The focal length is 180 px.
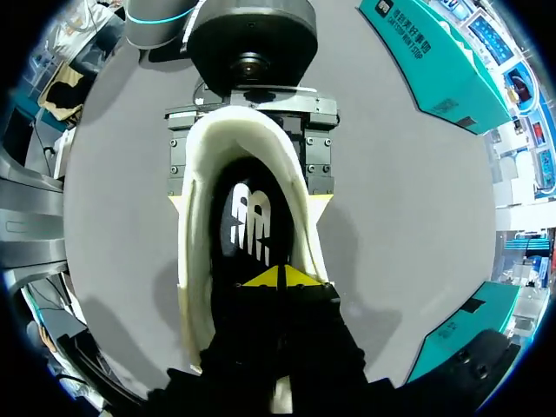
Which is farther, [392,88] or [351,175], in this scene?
[392,88]

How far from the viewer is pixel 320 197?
0.13m

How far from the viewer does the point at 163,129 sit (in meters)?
0.17

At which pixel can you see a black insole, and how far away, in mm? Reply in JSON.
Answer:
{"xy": [253, 217], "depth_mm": 133}

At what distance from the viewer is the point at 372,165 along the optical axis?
7.61 inches

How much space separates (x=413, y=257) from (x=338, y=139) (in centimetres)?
18.0

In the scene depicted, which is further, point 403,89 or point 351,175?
point 403,89

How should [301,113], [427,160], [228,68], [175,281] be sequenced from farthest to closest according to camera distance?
[427,160] > [175,281] > [301,113] > [228,68]

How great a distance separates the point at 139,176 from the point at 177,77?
0.14 meters

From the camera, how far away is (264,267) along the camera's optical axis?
0.13m

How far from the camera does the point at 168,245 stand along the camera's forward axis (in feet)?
0.53

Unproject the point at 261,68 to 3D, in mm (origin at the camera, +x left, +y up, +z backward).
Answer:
(11, 70, -80)

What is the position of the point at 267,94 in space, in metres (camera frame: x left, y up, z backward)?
(0.010, 0.071, -0.109)

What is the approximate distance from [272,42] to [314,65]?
0.602 ft

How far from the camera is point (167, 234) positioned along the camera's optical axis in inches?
6.40

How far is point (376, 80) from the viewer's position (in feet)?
0.70

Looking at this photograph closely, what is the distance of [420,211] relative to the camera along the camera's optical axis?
19.6cm

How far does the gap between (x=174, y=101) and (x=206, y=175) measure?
0.17 metres
